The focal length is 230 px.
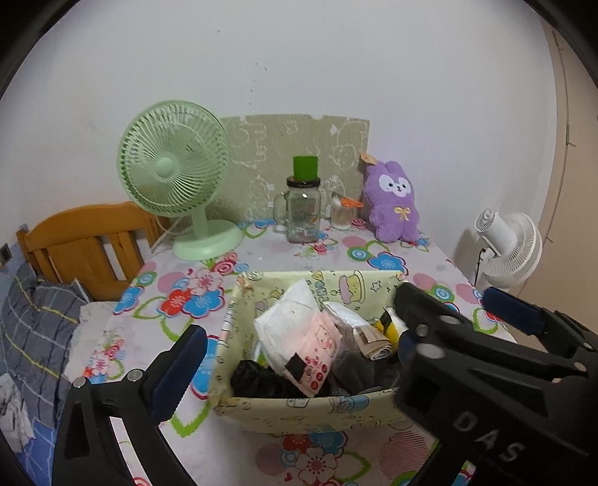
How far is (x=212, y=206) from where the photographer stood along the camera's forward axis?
577 mm

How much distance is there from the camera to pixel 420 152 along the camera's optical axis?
1.796 ft

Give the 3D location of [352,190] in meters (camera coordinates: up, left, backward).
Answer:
(0.192, -0.139, -0.599)

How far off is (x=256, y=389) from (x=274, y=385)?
0.016 m

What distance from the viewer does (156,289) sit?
1.201ft

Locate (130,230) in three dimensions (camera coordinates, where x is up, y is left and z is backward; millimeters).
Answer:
(91, 501, -536)

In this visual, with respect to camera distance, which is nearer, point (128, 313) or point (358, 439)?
point (358, 439)

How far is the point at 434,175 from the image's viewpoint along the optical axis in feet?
1.934

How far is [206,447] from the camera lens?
0.164 metres

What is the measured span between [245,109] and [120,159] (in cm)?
31.1

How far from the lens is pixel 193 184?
1.105ft

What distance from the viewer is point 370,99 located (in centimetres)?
46.0

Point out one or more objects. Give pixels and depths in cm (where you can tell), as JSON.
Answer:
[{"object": "pale yellow fabric basket", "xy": [306, 411], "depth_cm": 13.1}, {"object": "white folded cloth", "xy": [287, 314], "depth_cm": 20.8}, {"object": "green desk fan", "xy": [175, 187], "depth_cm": 32.5}, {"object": "cotton-swab jar", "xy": [343, 212], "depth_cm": 54.0}, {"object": "pink tissue pack", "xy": [318, 355], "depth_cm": 19.9}, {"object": "glass jar", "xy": [302, 209]}]

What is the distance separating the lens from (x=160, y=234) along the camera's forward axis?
55.2 centimetres

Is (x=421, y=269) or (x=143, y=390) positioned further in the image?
(x=421, y=269)

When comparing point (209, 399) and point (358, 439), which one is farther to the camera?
point (358, 439)

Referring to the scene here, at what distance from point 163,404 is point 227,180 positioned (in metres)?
0.569

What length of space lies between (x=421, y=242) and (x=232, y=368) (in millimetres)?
521
